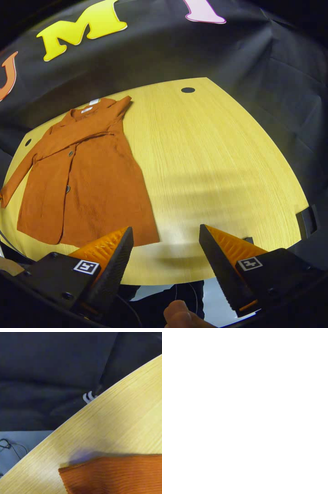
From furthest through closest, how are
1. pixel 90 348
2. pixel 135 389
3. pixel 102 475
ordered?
pixel 90 348 → pixel 135 389 → pixel 102 475

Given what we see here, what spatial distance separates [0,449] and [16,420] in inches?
7.82

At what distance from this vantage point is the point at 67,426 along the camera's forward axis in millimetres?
149

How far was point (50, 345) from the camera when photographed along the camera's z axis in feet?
1.485

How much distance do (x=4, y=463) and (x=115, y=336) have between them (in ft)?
2.708

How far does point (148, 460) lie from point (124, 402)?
7.3cm

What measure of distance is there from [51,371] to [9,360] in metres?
0.166

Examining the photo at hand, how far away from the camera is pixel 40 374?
23.12 inches

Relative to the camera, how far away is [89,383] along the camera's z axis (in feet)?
2.203

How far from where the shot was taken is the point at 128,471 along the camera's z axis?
0.451 ft

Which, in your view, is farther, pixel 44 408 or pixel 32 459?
pixel 44 408

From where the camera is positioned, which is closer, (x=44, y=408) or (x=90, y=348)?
(x=90, y=348)

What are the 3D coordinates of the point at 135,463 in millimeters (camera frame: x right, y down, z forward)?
(53, 54, 141)

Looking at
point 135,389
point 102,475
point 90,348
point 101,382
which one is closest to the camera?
point 102,475

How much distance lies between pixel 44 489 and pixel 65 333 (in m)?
0.448

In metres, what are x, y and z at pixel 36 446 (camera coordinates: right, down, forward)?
(-0.041, 0.034, 0.140)

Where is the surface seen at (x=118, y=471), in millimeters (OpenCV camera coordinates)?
(35, 61, 136)

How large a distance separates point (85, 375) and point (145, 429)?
49.8cm

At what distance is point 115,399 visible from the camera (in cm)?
16.5

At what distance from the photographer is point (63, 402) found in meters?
0.754

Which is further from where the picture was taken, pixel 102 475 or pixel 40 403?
pixel 40 403

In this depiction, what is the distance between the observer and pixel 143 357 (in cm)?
50.8

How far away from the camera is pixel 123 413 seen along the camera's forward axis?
0.161 metres
